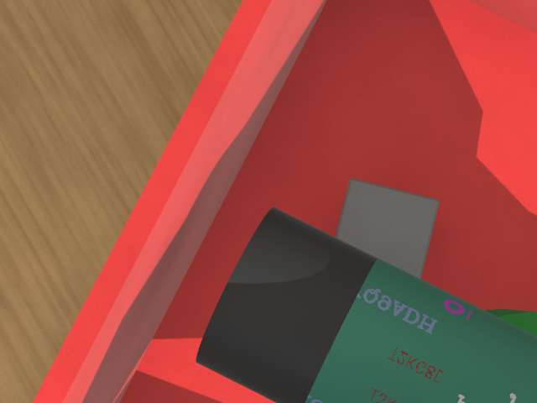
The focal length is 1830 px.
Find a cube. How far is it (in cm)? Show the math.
Position in the image: (388, 224)
Opposite edges: (341, 217), (430, 239)
Span in pixels = √((430 − 341)² + (239 − 217)²) = 92 px
Real span ≈ 3.4 cm
Depth = focal length × real span / span in pixels = 1830 × 3.4 / 92 = 67.6 cm
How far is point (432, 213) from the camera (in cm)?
68.9
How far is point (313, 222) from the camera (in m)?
0.724
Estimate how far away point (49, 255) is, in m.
0.725
